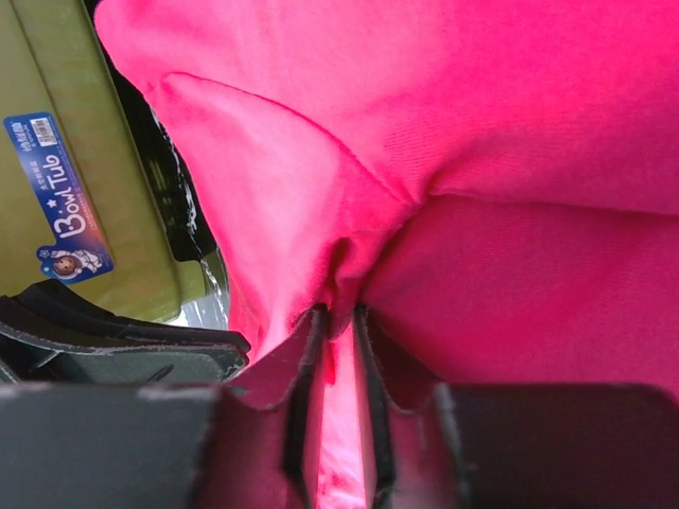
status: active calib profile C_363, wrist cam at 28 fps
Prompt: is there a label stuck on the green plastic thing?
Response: Yes, there's a blue label on it.

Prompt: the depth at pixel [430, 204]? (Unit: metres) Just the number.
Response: 0.098

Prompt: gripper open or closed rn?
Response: Nearly closed, pinching pink fabric

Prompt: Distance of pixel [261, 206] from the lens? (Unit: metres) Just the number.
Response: 0.178

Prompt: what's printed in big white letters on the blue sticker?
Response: Bowl Tub

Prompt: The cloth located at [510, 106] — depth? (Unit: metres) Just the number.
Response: 0.070

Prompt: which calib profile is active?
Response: The active calib profile is C_363.

